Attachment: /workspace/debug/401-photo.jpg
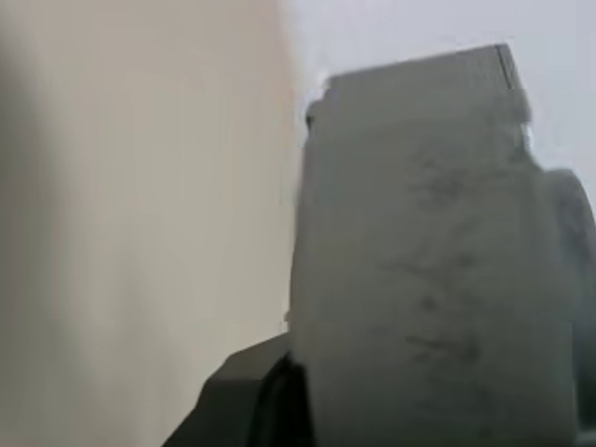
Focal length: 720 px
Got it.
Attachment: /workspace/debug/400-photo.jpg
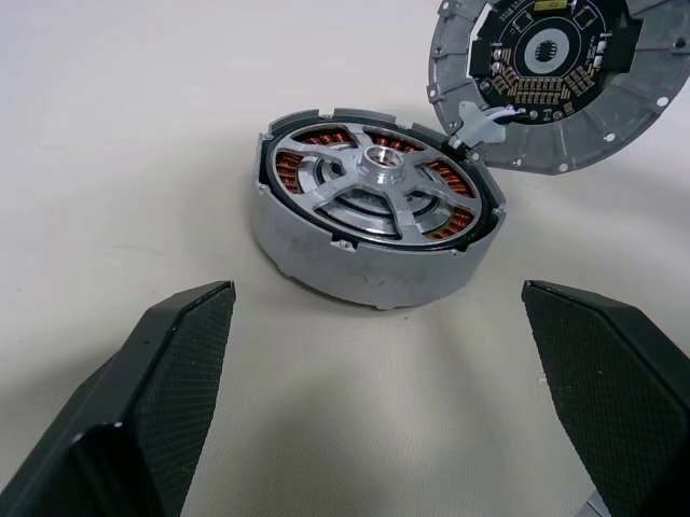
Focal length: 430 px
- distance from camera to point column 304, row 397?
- 11.8 cm
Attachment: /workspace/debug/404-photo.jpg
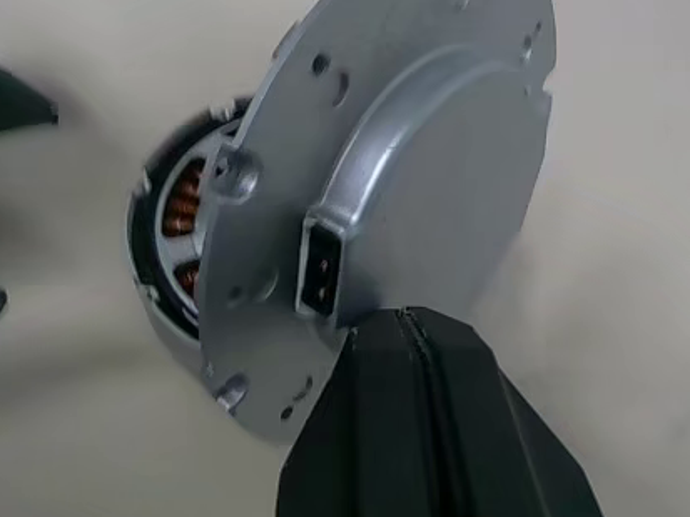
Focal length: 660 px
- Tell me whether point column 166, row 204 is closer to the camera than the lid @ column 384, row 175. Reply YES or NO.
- NO
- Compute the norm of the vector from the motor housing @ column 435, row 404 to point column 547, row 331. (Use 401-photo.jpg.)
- 1.4 cm
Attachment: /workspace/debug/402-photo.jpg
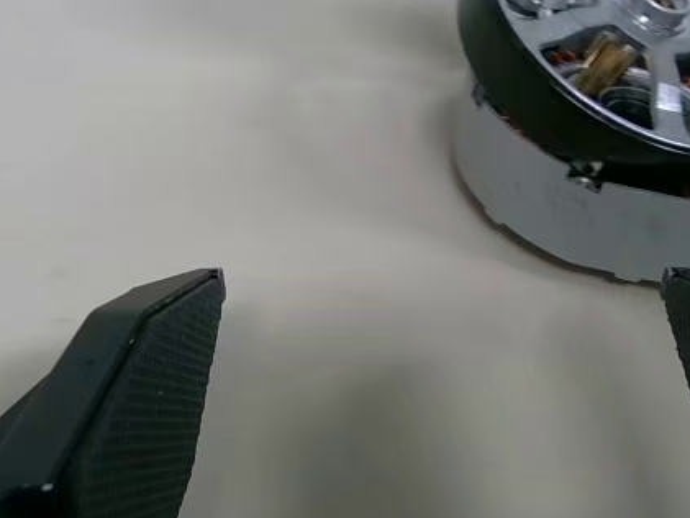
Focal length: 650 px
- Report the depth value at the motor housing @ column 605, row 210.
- 13.8 cm
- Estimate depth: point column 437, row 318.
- 14.2 cm
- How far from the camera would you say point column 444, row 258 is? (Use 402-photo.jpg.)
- 15.5 cm
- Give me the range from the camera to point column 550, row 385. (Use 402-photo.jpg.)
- 13.1 cm
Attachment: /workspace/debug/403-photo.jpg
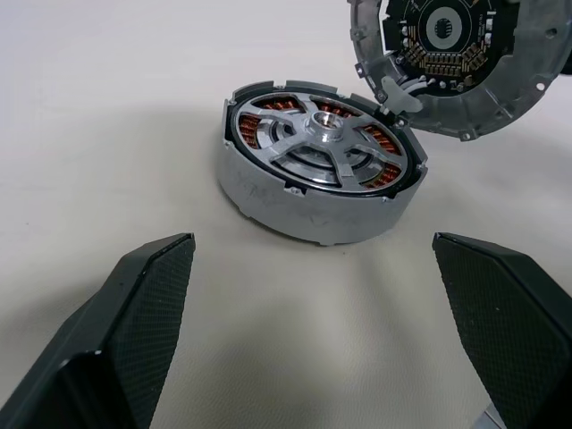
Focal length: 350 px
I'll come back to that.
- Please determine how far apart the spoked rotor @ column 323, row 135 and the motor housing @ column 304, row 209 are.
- 4.2 cm
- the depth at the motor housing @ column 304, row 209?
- 13.6 cm
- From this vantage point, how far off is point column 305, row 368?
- 11.0 cm
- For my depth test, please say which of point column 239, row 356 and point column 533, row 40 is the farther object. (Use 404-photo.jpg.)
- point column 533, row 40
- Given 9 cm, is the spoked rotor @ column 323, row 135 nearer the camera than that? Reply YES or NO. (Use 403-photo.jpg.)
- NO
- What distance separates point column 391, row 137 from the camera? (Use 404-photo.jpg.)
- 9.1 cm
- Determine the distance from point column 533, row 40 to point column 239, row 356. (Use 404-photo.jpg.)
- 7.6 cm
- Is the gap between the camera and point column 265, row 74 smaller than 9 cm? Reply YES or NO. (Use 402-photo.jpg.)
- NO
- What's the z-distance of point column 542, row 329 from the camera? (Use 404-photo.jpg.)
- 18.4 cm
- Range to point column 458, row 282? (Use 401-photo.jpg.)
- 7.7 cm
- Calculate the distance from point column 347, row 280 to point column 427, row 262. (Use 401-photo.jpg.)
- 0.9 cm
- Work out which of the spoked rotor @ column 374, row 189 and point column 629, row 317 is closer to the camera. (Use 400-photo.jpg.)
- point column 629, row 317
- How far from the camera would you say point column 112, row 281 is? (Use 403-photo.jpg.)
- 6.9 cm
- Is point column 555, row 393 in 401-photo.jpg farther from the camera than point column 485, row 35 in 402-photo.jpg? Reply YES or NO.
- NO
